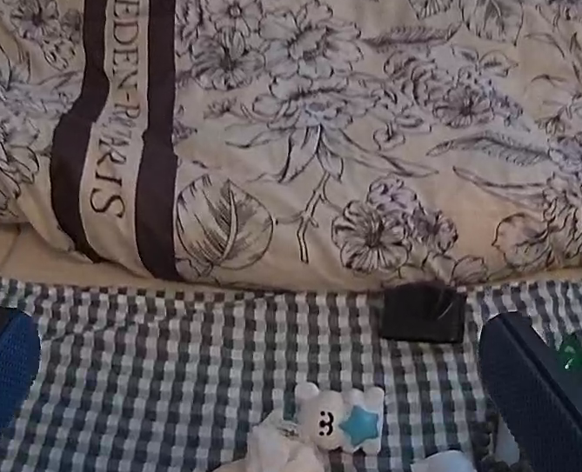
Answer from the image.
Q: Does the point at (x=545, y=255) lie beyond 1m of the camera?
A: no
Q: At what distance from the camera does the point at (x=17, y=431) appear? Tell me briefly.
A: 0.375m or so.
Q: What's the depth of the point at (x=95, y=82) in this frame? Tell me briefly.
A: It's roughly 0.636m from the lens.
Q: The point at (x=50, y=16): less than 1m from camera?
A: yes
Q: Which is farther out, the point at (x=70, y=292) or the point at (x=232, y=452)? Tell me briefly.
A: The point at (x=70, y=292), it's more distant.
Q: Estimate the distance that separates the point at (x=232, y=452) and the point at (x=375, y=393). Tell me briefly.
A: 0.115m
